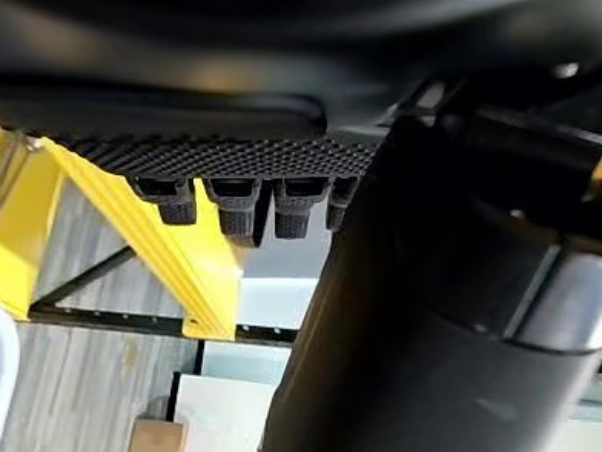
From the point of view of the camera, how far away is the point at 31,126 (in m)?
0.067

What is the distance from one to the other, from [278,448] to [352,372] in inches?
1.13

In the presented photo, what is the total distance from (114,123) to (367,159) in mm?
45

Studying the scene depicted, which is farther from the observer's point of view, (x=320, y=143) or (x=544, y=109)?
(x=320, y=143)

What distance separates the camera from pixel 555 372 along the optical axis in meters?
0.065

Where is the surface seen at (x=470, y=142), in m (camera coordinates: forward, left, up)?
(0.060, -0.021, 0.010)

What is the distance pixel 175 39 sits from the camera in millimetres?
56

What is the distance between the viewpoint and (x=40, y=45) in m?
0.056

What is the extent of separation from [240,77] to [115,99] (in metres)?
0.017

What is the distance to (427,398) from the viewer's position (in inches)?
2.72

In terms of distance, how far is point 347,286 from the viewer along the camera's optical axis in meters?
0.073

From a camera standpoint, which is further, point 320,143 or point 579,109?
point 320,143

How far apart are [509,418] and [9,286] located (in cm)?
88.0

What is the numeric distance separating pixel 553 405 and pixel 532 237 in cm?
2.9

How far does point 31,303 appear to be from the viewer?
824 millimetres

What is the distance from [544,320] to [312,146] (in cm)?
4.4

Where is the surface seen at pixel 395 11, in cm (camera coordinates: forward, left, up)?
(5.0, -1.0, 2.1)

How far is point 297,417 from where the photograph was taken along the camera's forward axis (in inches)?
3.27

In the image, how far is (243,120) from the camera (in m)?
0.065

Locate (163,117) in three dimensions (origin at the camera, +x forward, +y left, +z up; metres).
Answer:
(0.064, 0.019, 0.015)
